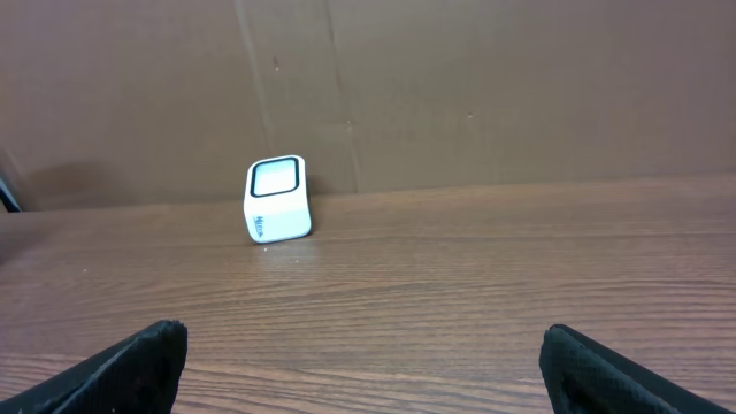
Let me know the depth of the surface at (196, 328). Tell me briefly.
Maybe 39 cm.
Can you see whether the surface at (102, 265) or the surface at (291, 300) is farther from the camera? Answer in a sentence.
That's the surface at (102, 265).
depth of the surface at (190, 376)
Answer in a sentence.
I'd say 33 cm.
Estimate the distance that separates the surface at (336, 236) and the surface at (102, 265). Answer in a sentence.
I'd say 35 cm.
